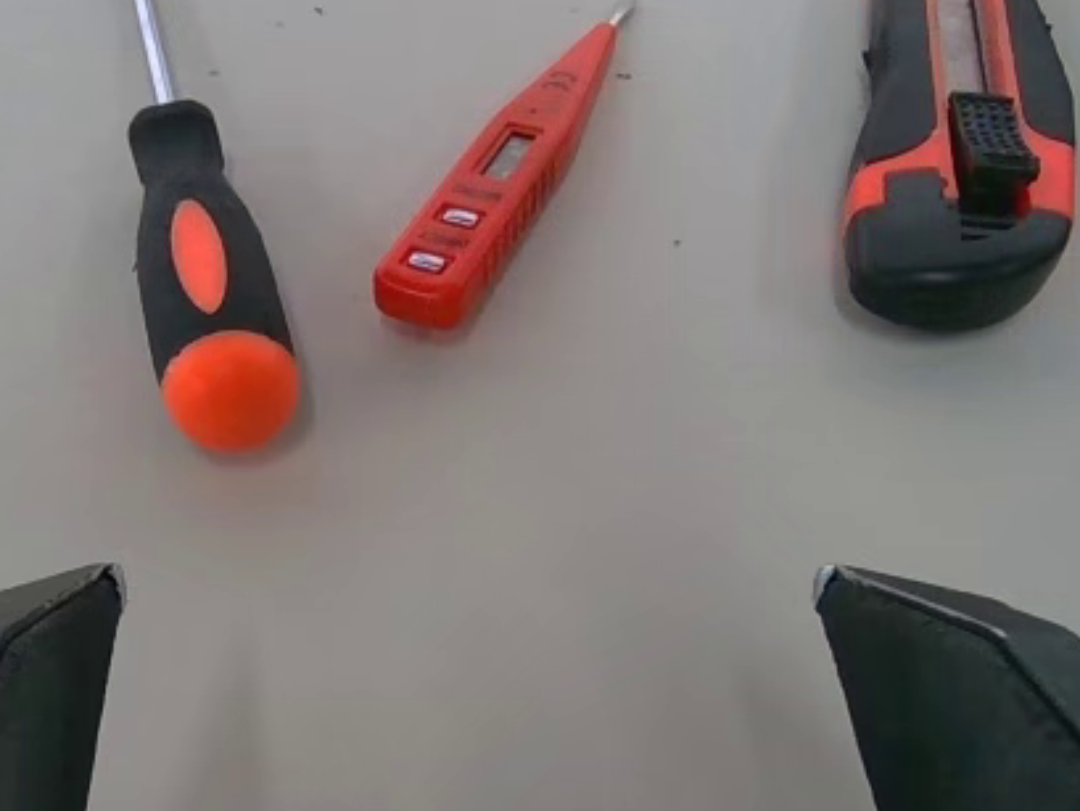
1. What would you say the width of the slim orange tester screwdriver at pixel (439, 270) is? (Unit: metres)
0.017 meters
